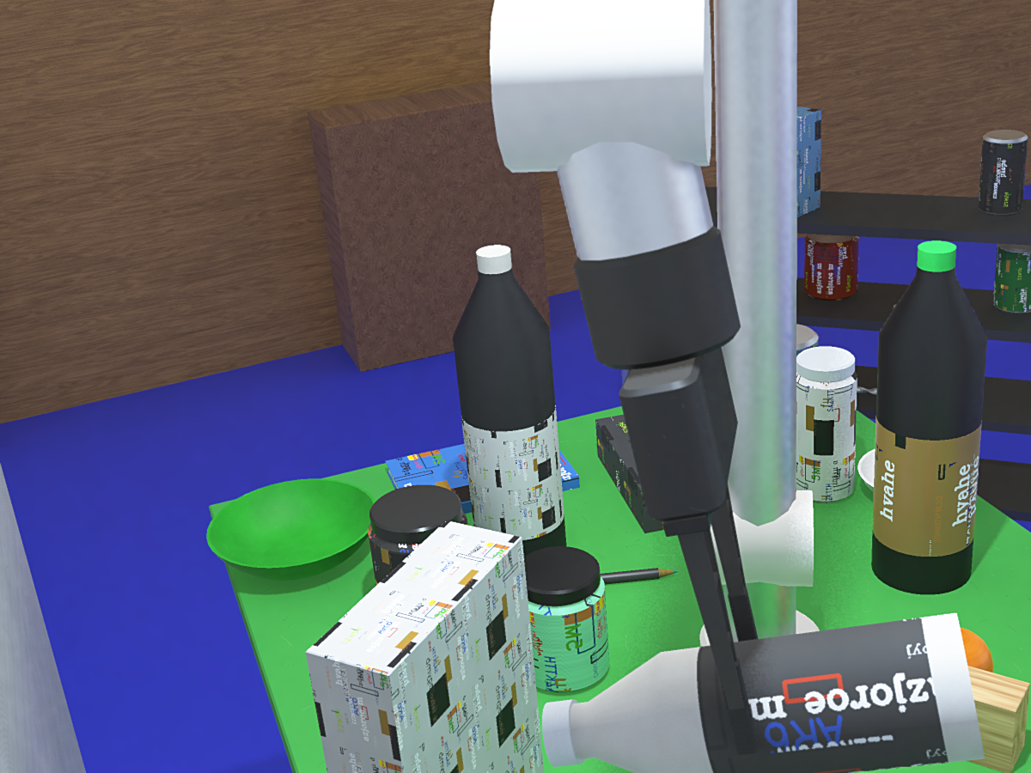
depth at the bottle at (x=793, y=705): 0.59 m
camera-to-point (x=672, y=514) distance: 0.55 m
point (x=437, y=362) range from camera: 3.83 m
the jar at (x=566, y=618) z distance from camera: 1.10 m
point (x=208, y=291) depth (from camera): 3.80 m
